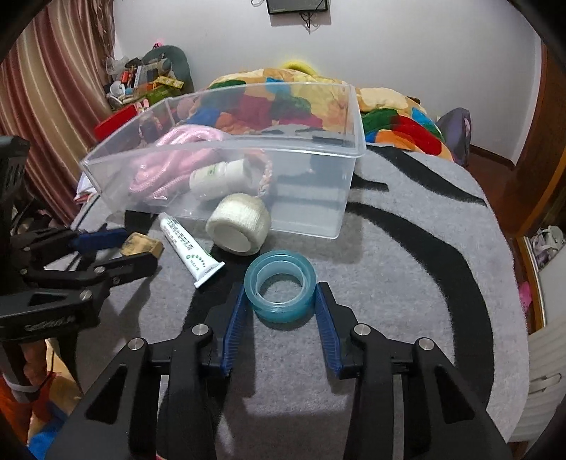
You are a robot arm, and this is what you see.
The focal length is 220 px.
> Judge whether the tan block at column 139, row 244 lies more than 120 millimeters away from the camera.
Yes
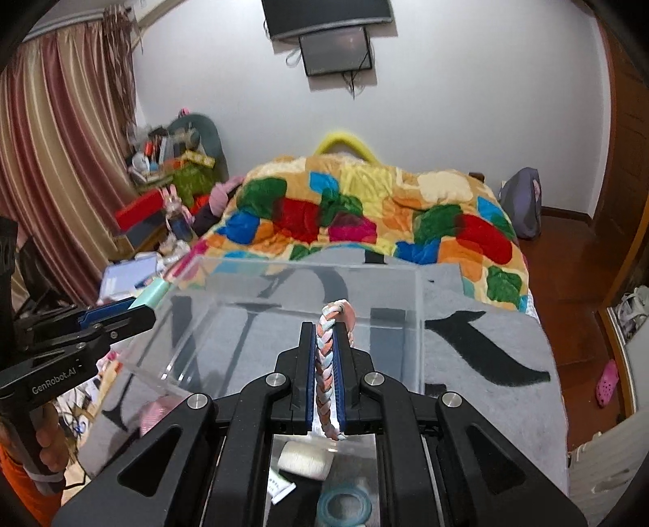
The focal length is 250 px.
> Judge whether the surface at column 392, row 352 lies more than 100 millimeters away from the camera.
Yes
